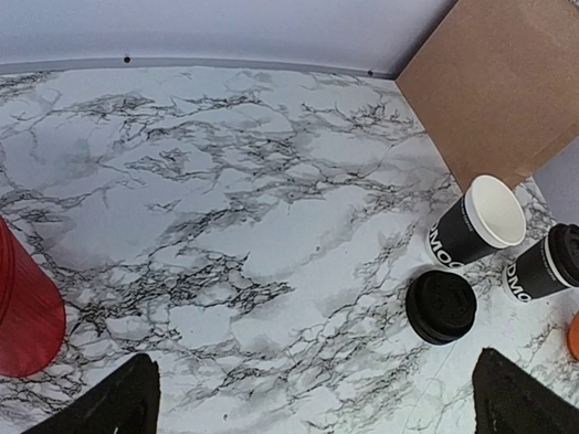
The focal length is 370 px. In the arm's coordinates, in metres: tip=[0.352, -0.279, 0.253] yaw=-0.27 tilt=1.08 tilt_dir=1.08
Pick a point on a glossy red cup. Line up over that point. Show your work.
Glossy red cup: pixel (13, 340)
Spot straight below the gripper: (209, 395)
Gap right in the picture ≈ -0.142 m
Gap up in the picture ≈ 0.006 m
Picture right, in the arm's axes = (cos(yaw), sin(yaw)) = (cos(-0.27), sin(-0.27)) = (0.964, -0.267)
Picture up, in the arm's axes = (-sin(yaw), cos(yaw)) = (0.267, 0.964)
Move = gap right × picture right + gap up × picture up = -0.142 × (0.964, -0.267) + 0.006 × (0.267, 0.964) = (-0.135, 0.044) m
New position = tip + move = (0.352, -0.279) + (-0.135, 0.044) = (0.217, -0.235) m
Distance to move = √((-0.135)² + 0.044²) = 0.142 m
Lined up to begin with (within 0.02 m)? 0.142 ≥ 0.02, so no
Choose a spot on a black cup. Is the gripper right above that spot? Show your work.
Black cup: pixel (559, 264)
Spot straight below the gripper: (209, 395)
Gap right in the picture ≈ 0.377 m
Gap up in the picture ≈ 0.124 m
Picture right, in the arm's axes = (cos(yaw), sin(yaw)) = (cos(-0.27), sin(-0.27)) = (0.964, -0.267)
Picture up, in the arm's axes = (-sin(yaw), cos(yaw)) = (0.267, 0.964)
Move = gap right × picture right + gap up × picture up = 0.377 × (0.964, -0.267) + 0.124 × (0.267, 0.964) = (0.397, 0.019) m
New position = tip + move = (0.352, -0.279) + (0.397, 0.019) = (0.749, -0.260) m
Distance to move = √(0.397² + 0.019²) = 0.397 m
Lined up (within 0.02 m)? 0.397 ≥ 0.02, so no
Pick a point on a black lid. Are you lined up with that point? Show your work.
Black lid: pixel (441, 302)
Spot straight below the gripper: (209, 395)
Gap right in the picture ≈ 0.239 m
Gap up in the picture ≈ 0.100 m
Picture right, in the arm's axes = (cos(yaw), sin(yaw)) = (cos(-0.27), sin(-0.27)) = (0.964, -0.267)
Picture up, in the arm's axes = (-sin(yaw), cos(yaw)) = (0.267, 0.964)
Move = gap right × picture right + gap up × picture up = 0.239 × (0.964, -0.267) + 0.100 × (0.267, 0.964) = (0.257, 0.033) m
New position = tip + move = (0.352, -0.279) + (0.257, 0.033) = (0.609, -0.246) m
Distance to move = √(0.257² + 0.033²) = 0.259 m
Lined up (within 0.02 m)? 0.259 ≥ 0.02, so no
